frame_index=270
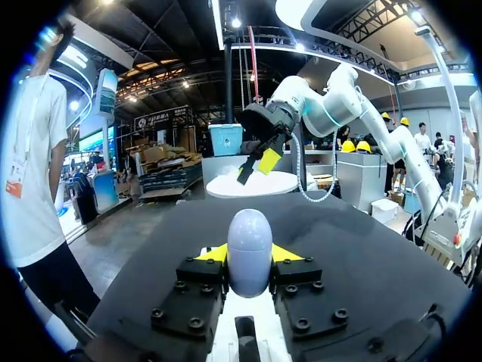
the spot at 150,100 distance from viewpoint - 5.3 m
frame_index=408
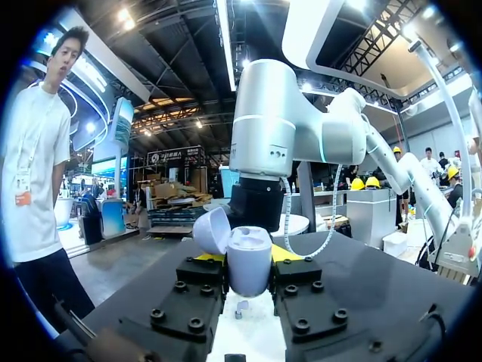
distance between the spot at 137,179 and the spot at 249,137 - 6.6 m
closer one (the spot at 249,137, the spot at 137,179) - the spot at 249,137
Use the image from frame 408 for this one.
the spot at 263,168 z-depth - 0.2 m
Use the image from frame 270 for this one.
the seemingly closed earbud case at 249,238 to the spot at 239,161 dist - 1.3 m
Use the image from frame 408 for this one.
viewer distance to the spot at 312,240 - 0.5 m
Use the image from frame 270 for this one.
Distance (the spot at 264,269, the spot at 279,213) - 0.4 m
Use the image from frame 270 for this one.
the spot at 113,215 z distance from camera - 2.2 m
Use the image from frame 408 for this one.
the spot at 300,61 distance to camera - 2.1 m
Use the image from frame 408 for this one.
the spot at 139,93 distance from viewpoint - 2.8 m
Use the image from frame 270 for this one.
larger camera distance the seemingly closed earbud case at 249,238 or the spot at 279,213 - the spot at 279,213
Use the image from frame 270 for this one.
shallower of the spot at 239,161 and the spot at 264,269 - the spot at 264,269
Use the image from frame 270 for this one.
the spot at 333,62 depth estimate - 3.1 m
